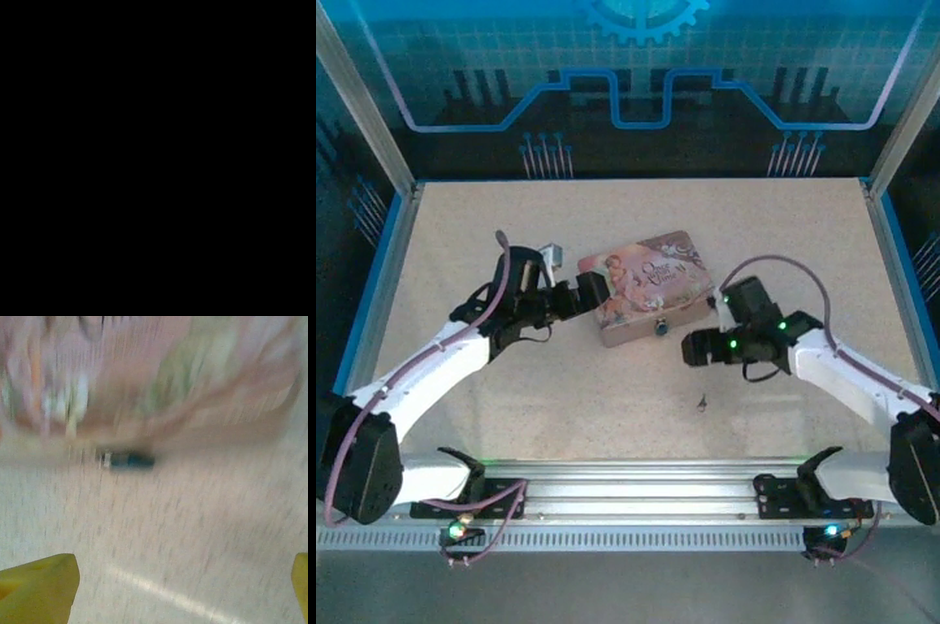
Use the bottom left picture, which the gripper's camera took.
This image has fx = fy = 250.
Prompt: What distance along the pointing axis separates the jaws from the padlock at (129, 460)? Measure in centimeters. Answer in a sentence.
Response: The axial distance from the jaws to the padlock at (129, 460) is 10.6 centimetres.

Prompt: Left/right offset of the padlock at (129, 460) with respect to the end effector? Measure in centimeters. Answer in a sentence.
Response: The side-to-side move that centers the gripper on the padlock at (129, 460) is 4.1 centimetres left.

